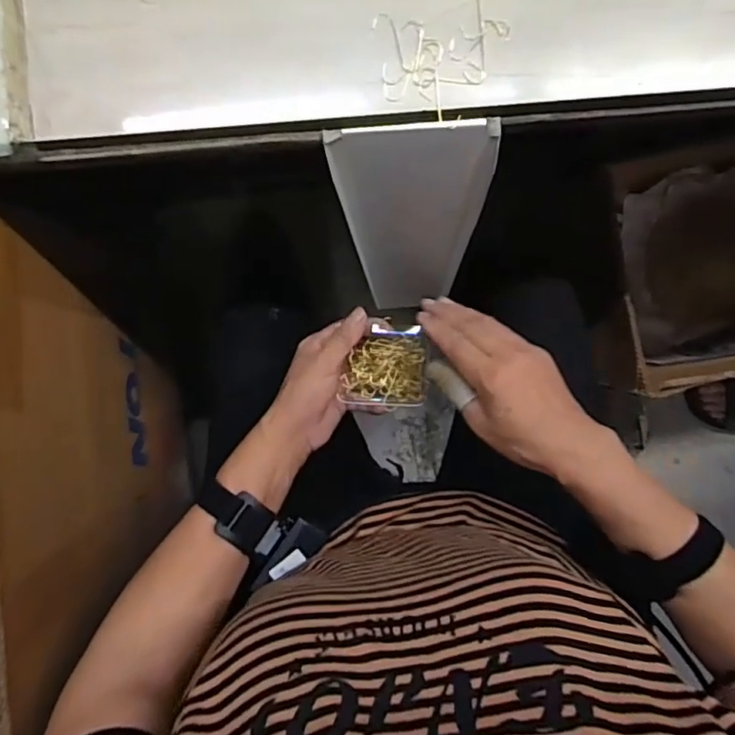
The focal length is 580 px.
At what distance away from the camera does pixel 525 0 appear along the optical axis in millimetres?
359

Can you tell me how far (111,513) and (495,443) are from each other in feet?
1.272

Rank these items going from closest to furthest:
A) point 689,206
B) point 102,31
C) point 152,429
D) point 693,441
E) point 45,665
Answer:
point 102,31 → point 45,665 → point 152,429 → point 689,206 → point 693,441

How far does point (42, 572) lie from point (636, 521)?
16.66 inches

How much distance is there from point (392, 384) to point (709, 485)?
979 mm

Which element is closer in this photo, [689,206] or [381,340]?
[381,340]

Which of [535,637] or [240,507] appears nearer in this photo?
[535,637]

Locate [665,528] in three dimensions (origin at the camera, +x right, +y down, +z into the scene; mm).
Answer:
(201, 108, 395)

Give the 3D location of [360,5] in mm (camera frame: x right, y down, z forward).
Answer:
(-4, -231, 357)

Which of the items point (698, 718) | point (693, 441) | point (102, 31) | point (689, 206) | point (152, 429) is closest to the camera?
point (698, 718)

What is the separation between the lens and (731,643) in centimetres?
38.9

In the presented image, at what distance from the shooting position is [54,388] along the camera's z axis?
47.3 cm

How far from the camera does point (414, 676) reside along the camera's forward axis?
11.17 inches

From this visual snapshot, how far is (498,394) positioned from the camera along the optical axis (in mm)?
392

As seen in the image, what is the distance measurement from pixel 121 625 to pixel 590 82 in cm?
47.8

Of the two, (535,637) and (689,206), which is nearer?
(535,637)

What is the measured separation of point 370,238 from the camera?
437 mm

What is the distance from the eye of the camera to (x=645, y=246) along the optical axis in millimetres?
1023

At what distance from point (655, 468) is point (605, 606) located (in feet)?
3.131

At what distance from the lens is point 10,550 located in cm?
39.6

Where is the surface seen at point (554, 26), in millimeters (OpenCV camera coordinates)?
(121, -221, 363)

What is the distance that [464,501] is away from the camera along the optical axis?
0.498m

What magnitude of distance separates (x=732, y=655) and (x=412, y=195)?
376mm
